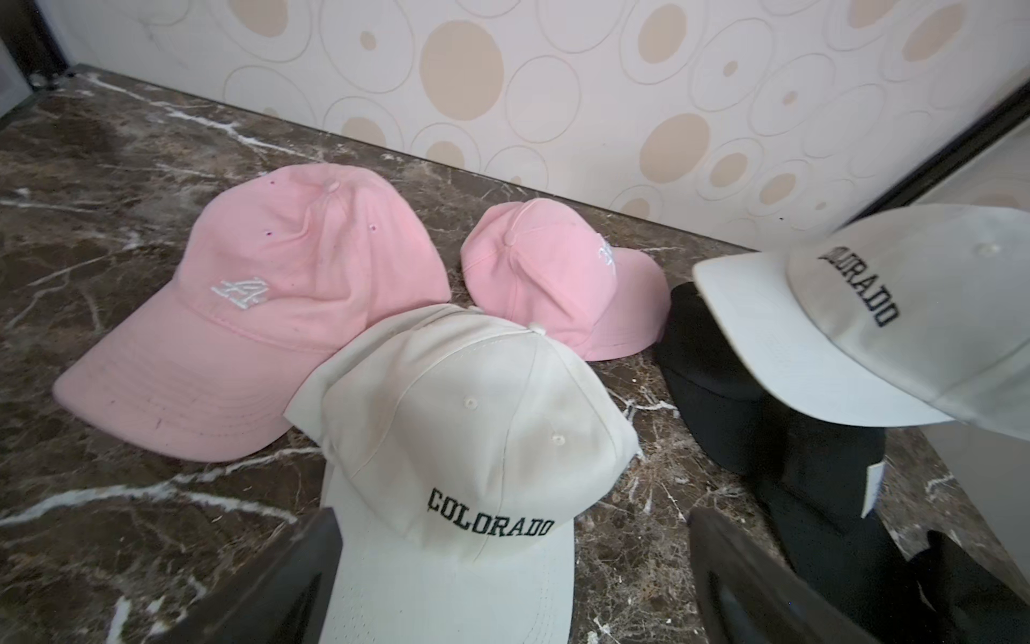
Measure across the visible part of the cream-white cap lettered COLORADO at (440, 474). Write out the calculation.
Physical size ~ 19.2 cm
Opposite edges: (326, 474), (620, 474)
Size in the image = 620 - 326 = 294 px
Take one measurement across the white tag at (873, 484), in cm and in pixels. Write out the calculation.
Physical size ~ 4.6 cm
Opposite edges: (870, 510), (876, 463)
Size in the image = sqrt((876 - 870)**2 + (510 - 463)**2) = 47 px
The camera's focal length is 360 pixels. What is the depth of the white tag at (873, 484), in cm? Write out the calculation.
Depth = focal length * physical size / size in the image = 360 * 4.6 / 47 = 35.2 cm
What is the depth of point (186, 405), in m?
0.212
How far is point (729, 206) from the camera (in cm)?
65.1
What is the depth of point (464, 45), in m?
0.435
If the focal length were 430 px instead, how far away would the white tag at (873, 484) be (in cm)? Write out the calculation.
Depth = focal length * physical size / size in the image = 430 * 4.6 / 47 = 42.1 cm
